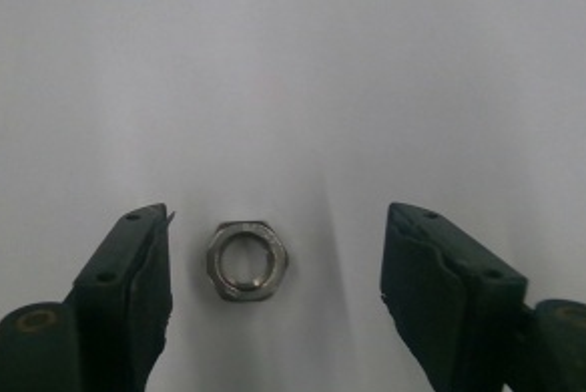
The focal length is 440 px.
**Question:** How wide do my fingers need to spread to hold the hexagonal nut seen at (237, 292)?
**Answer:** Around 0.021 m, I'd say.

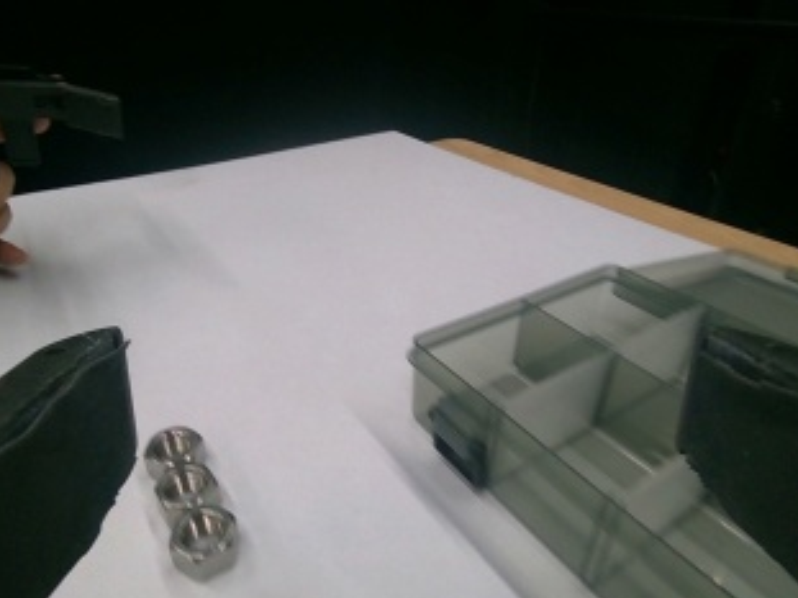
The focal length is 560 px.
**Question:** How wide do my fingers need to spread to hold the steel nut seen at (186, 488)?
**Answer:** Around 0.020 m, I'd say.

